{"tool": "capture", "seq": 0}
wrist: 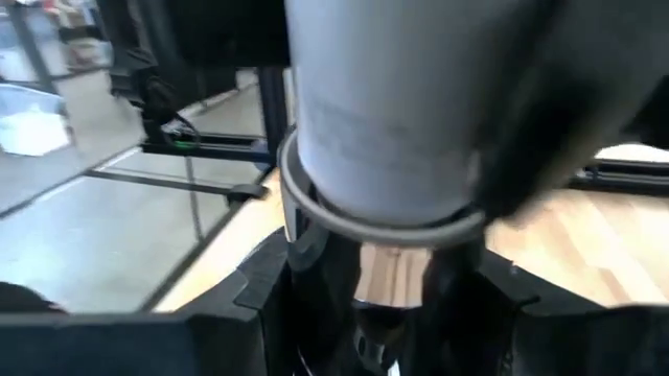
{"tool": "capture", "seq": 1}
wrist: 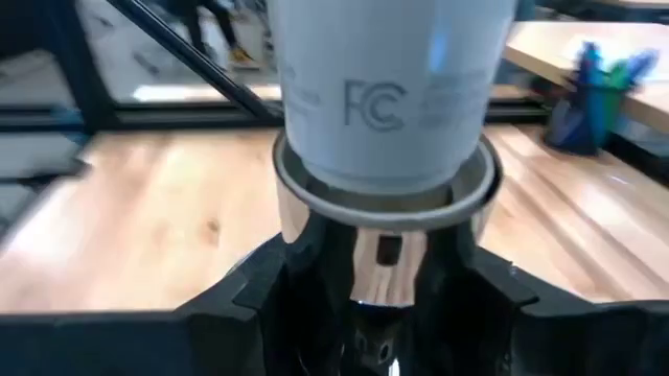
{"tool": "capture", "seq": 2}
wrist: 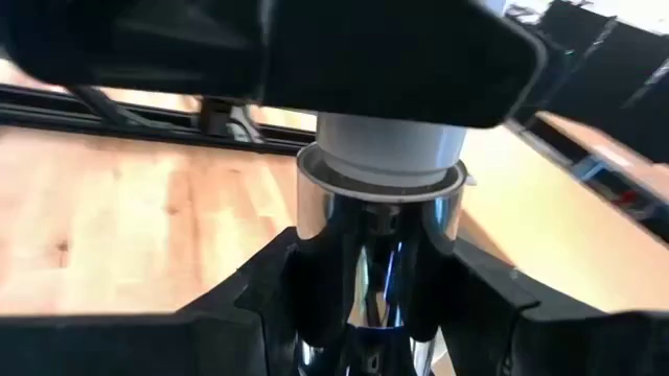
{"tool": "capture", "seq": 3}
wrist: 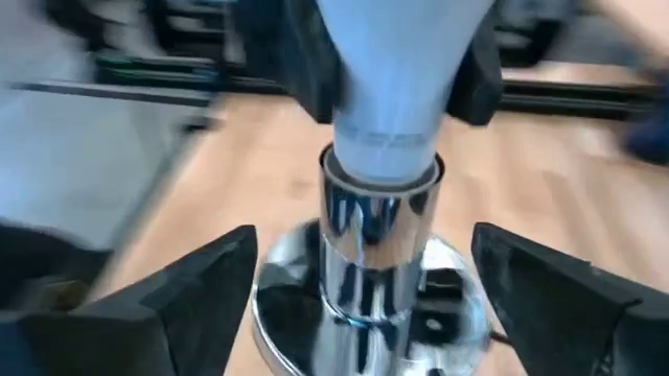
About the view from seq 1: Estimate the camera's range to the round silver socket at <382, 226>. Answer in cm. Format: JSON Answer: {"answer_cm": 5.9}
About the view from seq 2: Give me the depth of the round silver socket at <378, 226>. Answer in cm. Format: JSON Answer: {"answer_cm": 7.5}
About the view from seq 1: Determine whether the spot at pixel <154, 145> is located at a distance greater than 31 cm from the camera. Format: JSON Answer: {"answer": true}
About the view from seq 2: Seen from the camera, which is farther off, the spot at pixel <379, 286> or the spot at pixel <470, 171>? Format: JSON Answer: {"answer": "spot at pixel <470, 171>"}
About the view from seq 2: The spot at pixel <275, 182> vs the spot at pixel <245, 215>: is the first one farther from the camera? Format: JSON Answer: {"answer": true}
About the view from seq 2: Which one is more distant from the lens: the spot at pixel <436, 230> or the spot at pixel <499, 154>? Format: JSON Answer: {"answer": "spot at pixel <499, 154>"}
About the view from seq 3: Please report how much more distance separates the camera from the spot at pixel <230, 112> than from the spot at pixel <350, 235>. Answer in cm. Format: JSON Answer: {"answer_cm": 44.9}
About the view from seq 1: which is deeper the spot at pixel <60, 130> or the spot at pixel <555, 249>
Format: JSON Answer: {"answer": "spot at pixel <60, 130>"}
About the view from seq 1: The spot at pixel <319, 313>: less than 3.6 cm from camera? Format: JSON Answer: {"answer": false}
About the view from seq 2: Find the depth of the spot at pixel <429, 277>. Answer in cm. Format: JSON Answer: {"answer_cm": 8.2}
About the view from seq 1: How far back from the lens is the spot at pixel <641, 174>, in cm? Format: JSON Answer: {"answer_cm": 43.5}
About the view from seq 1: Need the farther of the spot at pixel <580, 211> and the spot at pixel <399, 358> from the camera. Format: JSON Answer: {"answer": "spot at pixel <580, 211>"}
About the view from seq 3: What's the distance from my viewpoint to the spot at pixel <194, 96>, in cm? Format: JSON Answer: {"answer_cm": 58.3}
